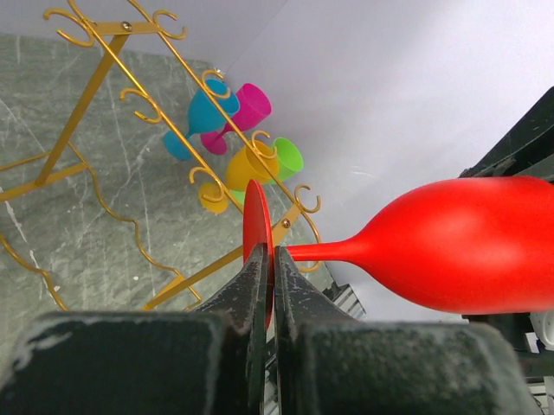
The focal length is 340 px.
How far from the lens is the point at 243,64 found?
3.160ft

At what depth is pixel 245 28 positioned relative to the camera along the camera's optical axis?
34.27 inches

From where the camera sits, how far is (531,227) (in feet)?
0.525

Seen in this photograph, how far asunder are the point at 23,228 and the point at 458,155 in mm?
786

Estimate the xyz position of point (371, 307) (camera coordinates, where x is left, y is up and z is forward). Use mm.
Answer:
(-260, -265, 917)

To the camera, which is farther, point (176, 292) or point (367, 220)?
point (367, 220)

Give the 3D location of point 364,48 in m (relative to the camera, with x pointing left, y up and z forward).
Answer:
(-0.200, 0.364, 0.760)

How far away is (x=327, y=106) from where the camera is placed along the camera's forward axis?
845mm

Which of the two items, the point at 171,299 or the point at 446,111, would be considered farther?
the point at 446,111

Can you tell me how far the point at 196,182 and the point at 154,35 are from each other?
35.8cm

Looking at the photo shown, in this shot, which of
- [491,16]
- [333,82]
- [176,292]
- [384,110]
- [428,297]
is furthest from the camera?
[333,82]

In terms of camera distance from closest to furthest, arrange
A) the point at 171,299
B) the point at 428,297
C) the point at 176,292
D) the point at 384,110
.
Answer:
the point at 428,297, the point at 176,292, the point at 171,299, the point at 384,110

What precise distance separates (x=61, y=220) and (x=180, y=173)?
254mm

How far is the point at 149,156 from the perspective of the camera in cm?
67.0

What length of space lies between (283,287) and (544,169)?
0.723ft

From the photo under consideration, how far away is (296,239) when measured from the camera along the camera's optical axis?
0.875m

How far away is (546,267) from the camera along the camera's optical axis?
0.159m

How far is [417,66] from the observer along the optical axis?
70.7 centimetres

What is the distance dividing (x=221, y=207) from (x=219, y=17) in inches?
17.89

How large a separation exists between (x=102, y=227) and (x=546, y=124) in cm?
56.6

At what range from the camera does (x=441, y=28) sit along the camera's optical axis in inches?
26.22

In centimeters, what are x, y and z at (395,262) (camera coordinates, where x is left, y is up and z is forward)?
(-6.0, -2.6, 17.0)

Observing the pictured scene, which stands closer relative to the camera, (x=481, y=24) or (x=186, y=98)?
(x=481, y=24)
